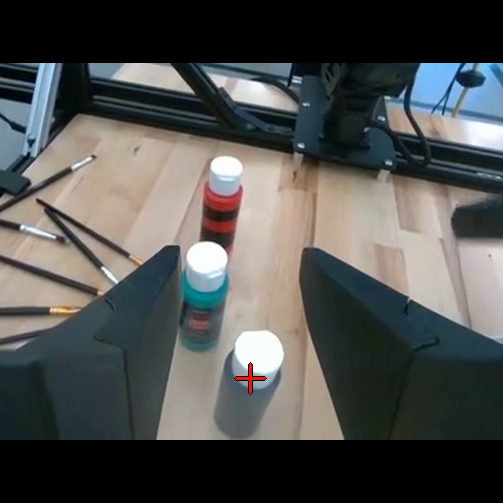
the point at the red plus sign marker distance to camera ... 21.5 centimeters
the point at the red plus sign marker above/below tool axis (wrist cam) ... down: 10.0 centimeters
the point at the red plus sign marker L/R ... right
